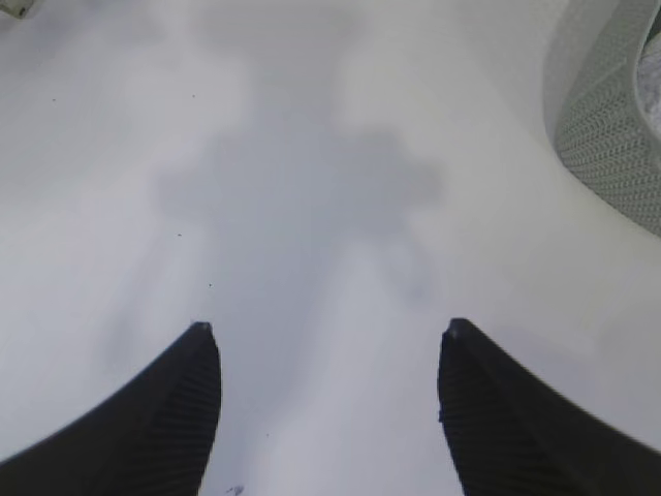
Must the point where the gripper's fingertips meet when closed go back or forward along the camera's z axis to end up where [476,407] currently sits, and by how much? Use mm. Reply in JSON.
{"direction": "back", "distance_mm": 27}

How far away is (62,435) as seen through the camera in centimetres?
7.2

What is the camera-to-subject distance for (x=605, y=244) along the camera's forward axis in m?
0.319

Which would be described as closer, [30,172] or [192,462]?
[192,462]

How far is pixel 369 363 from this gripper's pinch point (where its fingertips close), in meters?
0.181

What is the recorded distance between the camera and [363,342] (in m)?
0.294

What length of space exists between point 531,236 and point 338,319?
0.130m

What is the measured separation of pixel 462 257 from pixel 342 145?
0.100 m

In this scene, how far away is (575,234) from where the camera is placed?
318 mm

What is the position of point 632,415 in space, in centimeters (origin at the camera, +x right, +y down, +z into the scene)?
(18.0, 11.2, 30.7)

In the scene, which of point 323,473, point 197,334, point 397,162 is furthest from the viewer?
point 397,162

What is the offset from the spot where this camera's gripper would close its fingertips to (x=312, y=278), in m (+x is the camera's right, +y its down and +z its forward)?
(-0.011, 0.003, 0.174)

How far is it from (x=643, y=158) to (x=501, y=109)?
0.315 feet

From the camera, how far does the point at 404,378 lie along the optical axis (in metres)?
0.294

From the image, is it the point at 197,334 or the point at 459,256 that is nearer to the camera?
the point at 197,334

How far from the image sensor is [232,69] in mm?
305

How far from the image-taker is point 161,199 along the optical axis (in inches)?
11.46

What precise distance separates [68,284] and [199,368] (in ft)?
0.710

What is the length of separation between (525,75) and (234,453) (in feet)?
0.940

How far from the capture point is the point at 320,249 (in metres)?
0.298

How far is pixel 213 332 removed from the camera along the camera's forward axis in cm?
10.7

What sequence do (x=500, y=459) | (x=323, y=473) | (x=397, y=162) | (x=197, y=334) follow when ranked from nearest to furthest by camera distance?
(x=500, y=459)
(x=197, y=334)
(x=323, y=473)
(x=397, y=162)

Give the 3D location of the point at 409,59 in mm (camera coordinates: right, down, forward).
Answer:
(48, -107, 319)

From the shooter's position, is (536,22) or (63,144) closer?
(63,144)

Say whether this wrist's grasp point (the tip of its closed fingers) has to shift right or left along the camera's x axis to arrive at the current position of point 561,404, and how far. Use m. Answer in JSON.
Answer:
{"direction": "right", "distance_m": 0.038}

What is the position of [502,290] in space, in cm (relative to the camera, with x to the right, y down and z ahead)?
(10.3, 3.7, 30.8)

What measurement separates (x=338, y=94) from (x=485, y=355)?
0.241m
